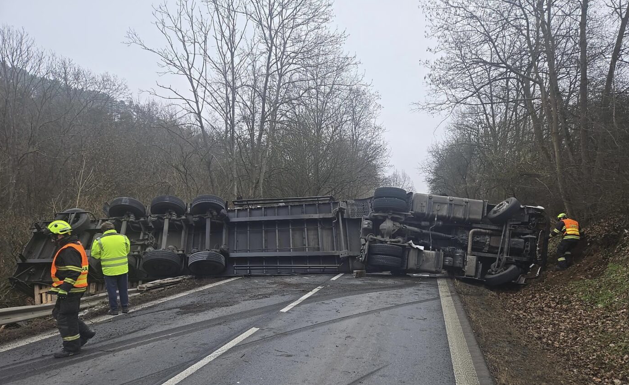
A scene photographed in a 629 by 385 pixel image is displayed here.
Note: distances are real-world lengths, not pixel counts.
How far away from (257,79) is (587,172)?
15.0 meters

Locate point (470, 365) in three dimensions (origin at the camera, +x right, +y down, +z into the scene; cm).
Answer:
(164, 182, 444)

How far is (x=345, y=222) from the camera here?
11.8 m

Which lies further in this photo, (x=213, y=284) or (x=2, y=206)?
(x=2, y=206)

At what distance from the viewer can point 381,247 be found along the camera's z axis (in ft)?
34.7

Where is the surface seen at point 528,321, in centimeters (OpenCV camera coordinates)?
(382, 229, 752)

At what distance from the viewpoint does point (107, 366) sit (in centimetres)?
453

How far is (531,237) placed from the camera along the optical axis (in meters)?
10.5

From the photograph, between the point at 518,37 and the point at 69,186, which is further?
the point at 69,186

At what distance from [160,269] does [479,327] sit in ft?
24.6

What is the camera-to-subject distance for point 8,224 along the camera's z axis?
43.6 feet

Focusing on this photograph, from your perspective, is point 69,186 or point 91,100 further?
point 91,100

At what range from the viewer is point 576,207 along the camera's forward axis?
1203 centimetres

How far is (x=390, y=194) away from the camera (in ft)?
35.8

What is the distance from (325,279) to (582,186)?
24.3ft

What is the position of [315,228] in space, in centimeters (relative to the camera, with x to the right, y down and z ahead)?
(3, 101, 1184)

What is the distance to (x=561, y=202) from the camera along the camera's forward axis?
584 inches

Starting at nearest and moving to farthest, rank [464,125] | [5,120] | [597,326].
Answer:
[597,326] < [5,120] < [464,125]

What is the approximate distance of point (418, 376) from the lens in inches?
164

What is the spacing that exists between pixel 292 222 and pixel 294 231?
0.25m

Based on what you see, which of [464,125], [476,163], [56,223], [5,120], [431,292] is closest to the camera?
[56,223]

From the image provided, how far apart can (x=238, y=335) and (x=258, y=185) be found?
53.7 ft

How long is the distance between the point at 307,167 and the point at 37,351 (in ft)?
72.1
